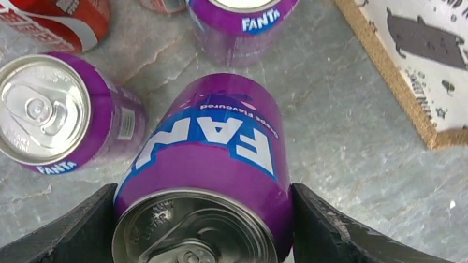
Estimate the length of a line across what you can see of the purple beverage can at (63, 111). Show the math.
True span ≈ 5.9 cm
Endpoints: (49, 53), (77, 168)
Span in the image = √((77 - 49)² + (168 - 53)²) = 118 px
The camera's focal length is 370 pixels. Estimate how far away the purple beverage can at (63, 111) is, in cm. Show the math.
Depth = focal length × true span / span in the image = 370 × 5.9 / 118 = 18.5 cm
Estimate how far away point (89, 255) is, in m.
0.102
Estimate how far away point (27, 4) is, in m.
0.193
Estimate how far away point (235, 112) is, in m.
0.144
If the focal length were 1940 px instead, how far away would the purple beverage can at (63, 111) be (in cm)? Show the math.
Depth = focal length × true span / span in the image = 1940 × 5.9 / 118 = 97.0 cm
